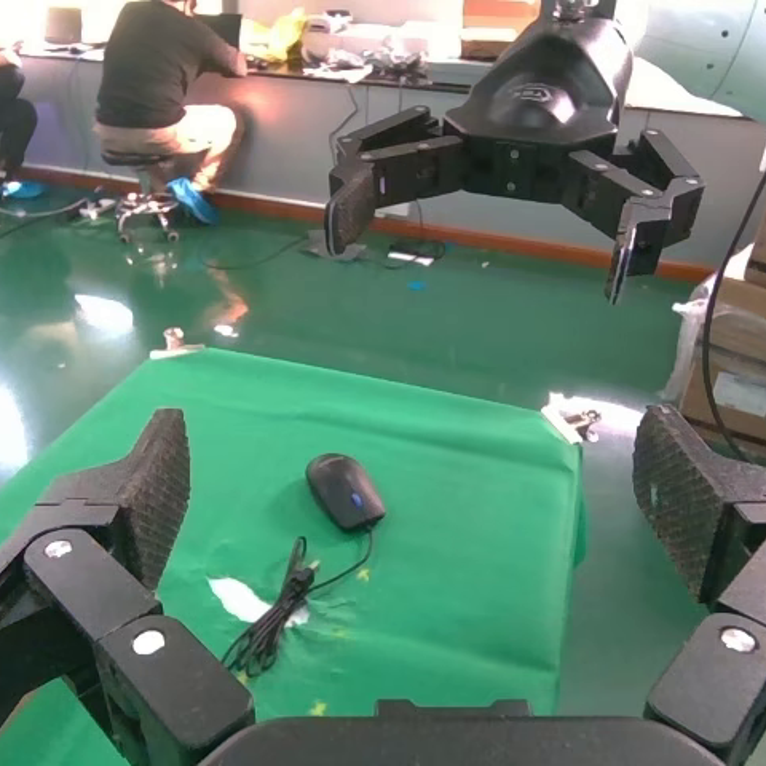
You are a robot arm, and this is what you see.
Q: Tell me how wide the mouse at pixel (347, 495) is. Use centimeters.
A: 5.8 cm
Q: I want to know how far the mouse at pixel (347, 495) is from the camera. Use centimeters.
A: 71.3 cm
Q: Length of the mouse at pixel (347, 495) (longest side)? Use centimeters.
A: 9.3 cm
